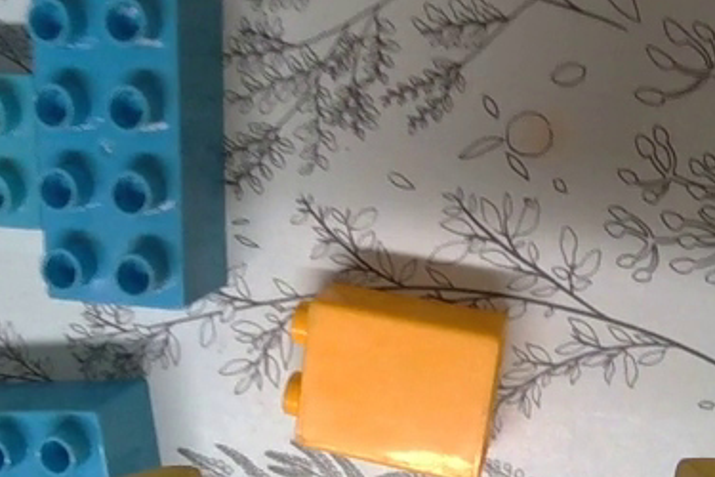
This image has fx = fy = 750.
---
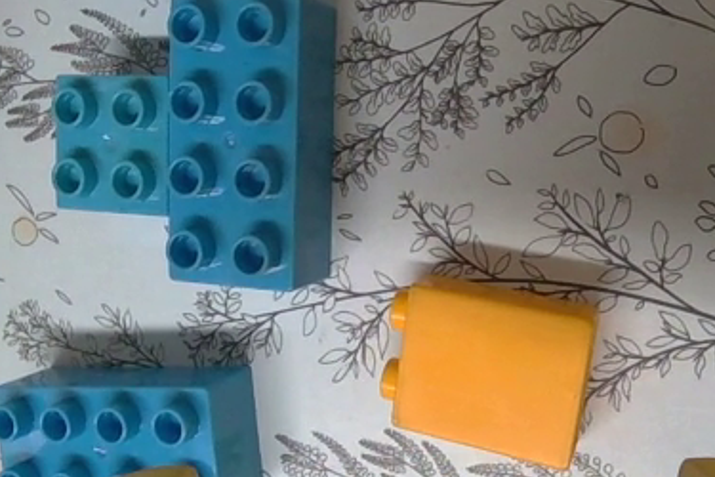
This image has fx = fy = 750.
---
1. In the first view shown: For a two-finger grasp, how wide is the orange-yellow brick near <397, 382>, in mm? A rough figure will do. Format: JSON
{"estimate_mm": 39}
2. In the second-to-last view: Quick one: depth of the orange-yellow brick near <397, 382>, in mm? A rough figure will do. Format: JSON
{"estimate_mm": 144}
